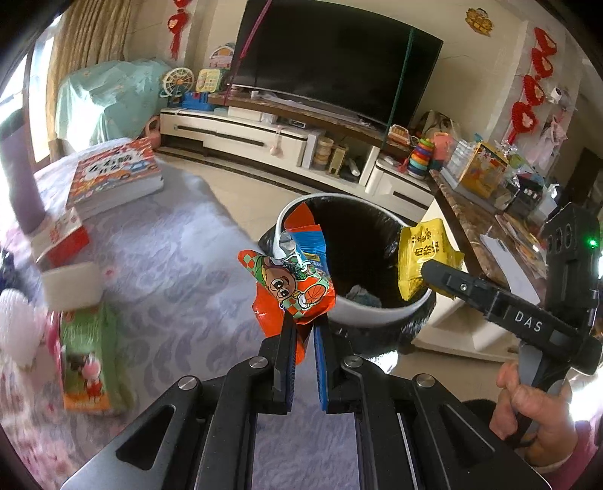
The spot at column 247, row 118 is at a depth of 1.193 m.
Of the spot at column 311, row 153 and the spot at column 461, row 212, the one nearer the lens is the spot at column 461, row 212.
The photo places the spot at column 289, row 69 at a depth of 1.045 m.
